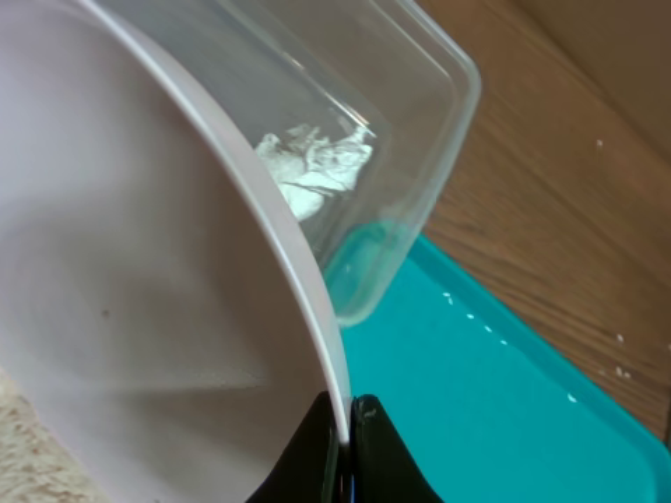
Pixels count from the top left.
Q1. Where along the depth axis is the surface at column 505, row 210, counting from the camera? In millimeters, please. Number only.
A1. 408

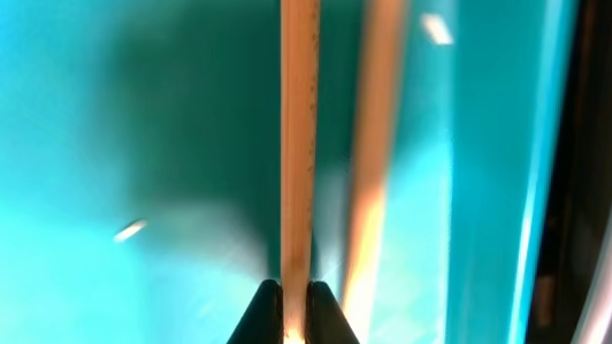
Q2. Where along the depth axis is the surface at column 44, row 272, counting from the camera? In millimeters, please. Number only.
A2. 104

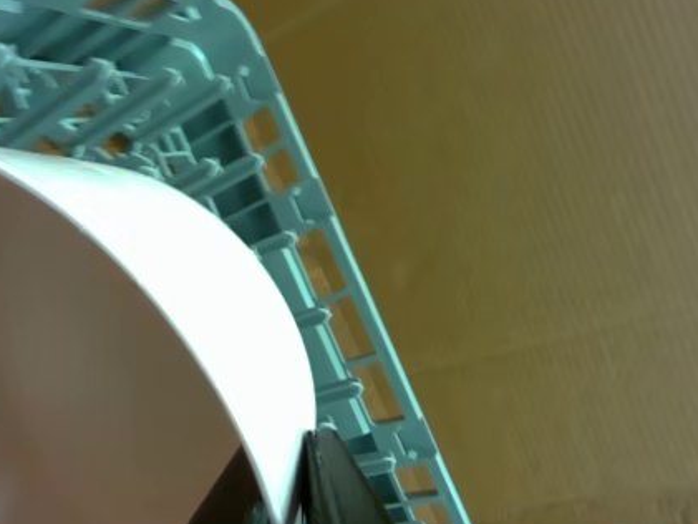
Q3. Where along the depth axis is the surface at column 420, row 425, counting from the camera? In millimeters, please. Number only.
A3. 400

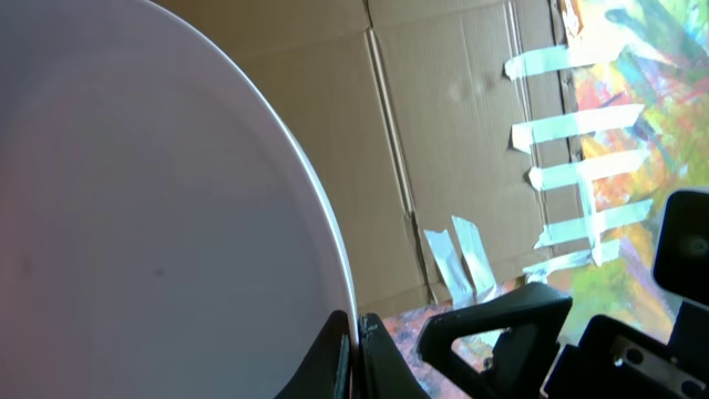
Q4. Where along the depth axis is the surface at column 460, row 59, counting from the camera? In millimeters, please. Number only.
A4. 747

